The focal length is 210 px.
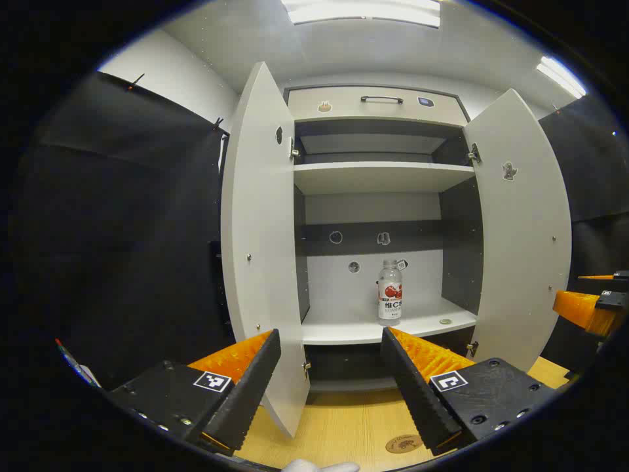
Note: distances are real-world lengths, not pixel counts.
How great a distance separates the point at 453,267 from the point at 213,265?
1.000m

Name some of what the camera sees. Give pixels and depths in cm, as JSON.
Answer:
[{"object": "bottle", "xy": [390, 290], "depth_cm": 45.4}, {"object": "cabinet", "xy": [379, 105], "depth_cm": 40.4}]

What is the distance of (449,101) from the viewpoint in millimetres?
377

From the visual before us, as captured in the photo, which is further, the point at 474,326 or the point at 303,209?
the point at 303,209

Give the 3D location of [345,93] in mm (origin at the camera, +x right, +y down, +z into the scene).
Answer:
(65, -412, 418)

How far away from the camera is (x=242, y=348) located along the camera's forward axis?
11.7cm

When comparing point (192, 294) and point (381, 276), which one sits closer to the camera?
point (381, 276)

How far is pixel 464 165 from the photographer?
420 millimetres

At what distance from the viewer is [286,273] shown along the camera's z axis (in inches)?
14.13

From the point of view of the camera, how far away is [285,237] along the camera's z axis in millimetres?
369

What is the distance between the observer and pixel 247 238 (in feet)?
0.725

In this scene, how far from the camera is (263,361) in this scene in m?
0.109

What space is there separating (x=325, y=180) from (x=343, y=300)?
16.89 inches

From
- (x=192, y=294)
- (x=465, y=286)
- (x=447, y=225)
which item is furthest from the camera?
(x=192, y=294)

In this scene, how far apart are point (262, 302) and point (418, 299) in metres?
0.592

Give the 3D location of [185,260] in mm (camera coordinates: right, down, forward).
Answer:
(-551, 112, 770)

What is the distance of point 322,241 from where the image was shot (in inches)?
26.01

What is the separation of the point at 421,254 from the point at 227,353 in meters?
0.669
